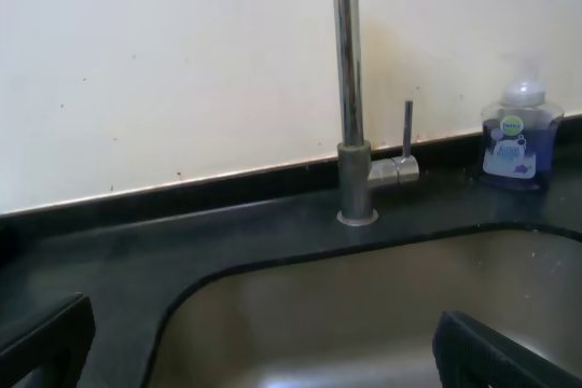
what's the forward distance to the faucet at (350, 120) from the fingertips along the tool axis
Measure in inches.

approximately 12.5 in

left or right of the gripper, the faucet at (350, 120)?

right

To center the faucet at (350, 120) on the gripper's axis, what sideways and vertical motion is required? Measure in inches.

3.6 in to the right, then 1.3 in down

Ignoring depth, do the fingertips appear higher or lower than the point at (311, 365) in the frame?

higher

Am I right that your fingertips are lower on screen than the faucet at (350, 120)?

yes

